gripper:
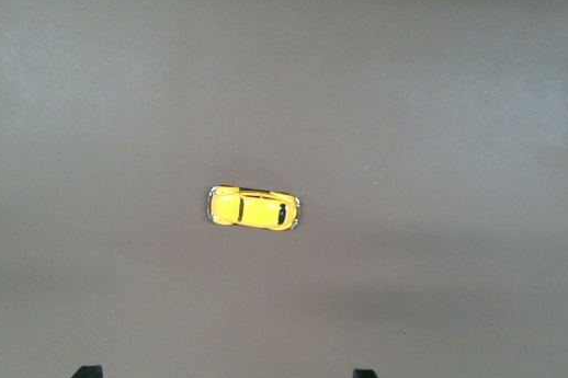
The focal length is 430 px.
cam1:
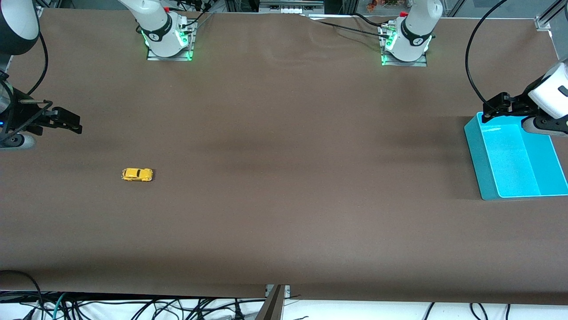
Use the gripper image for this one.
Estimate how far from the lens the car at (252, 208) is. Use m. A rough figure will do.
0.51 meters
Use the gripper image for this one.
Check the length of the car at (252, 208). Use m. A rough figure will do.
0.11 meters
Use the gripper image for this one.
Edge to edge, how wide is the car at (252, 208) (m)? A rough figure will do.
0.04 meters
